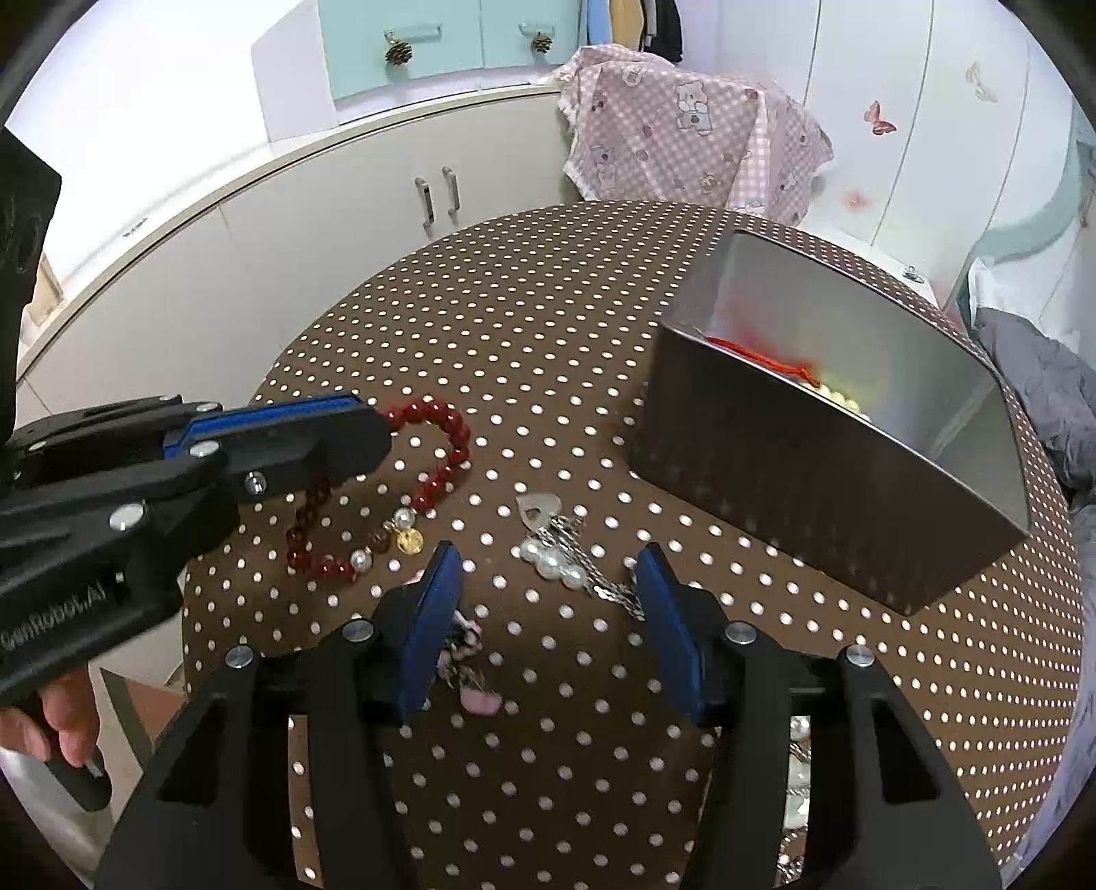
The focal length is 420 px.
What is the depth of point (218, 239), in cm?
39.3
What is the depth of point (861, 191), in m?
0.953
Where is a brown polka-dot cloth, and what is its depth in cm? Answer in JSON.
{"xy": [522, 320], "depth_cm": 21.2}
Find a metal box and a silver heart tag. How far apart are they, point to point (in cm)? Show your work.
Metal box: at (907, 502), depth ≈ 8.5 cm
Silver heart tag: at (534, 508), depth ≈ 14.7 cm
Offset in the image plane ≈ 10.5 cm
Depth offset = 14.7 − 8.5 = 6.2 cm
Total distance = √(offset in the image plane² + depth offset²) = √(10.5² + 6.2²) = 12.2 cm
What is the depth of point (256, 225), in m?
0.431
